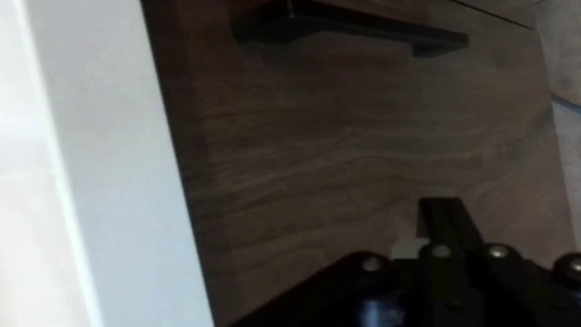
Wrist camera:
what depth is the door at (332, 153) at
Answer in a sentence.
Along the camera's viewing axis, the door at (332, 153) is 28.8 cm out.
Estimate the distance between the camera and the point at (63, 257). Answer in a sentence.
The point at (63, 257) has a depth from the camera of 15.0 cm.
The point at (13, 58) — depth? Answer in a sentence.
Along the camera's viewing axis, the point at (13, 58) is 14.8 cm out.
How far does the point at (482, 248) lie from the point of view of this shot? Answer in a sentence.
Relative to the camera, the point at (482, 248) sits at a depth of 12.3 cm.
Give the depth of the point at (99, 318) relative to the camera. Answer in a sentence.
The range from the camera to the point at (99, 318) is 14.5 cm.
